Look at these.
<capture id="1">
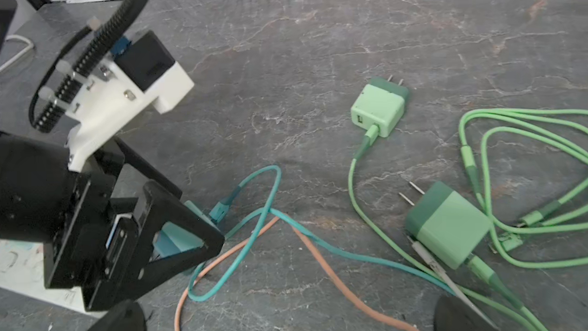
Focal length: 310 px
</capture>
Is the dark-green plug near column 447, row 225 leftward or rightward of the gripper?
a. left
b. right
b.
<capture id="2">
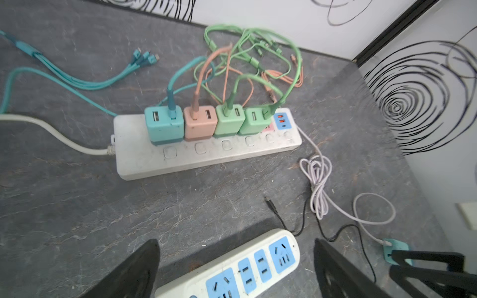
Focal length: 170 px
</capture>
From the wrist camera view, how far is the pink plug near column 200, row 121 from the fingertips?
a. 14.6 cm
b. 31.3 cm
a.
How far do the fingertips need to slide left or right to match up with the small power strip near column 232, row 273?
Left by 0.5 cm.
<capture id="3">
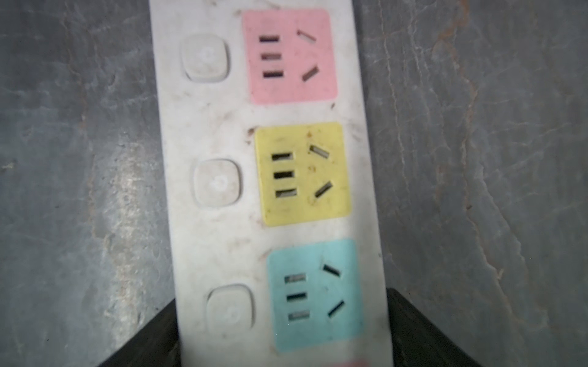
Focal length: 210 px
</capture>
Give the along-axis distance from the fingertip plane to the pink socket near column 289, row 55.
2.8 cm.
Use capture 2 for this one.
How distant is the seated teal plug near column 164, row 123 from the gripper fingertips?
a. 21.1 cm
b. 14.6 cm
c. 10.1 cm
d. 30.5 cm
b.
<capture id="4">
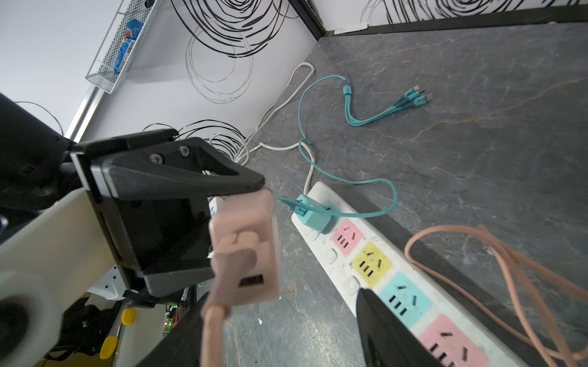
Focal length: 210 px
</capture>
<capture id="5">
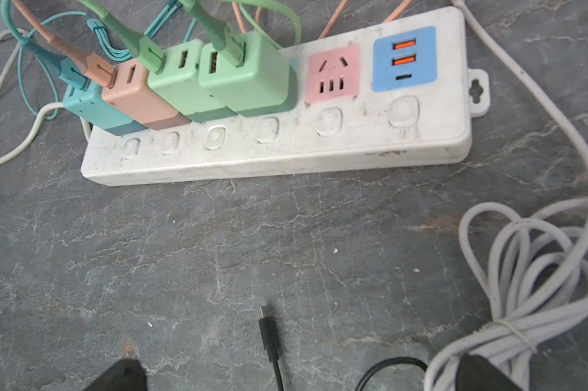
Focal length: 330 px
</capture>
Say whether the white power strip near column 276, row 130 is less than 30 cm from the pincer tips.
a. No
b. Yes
b.
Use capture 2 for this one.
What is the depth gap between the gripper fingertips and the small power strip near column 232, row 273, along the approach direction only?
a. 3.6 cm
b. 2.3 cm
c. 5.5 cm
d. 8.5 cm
c.
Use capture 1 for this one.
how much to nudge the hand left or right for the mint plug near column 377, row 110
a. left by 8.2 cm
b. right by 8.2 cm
b.
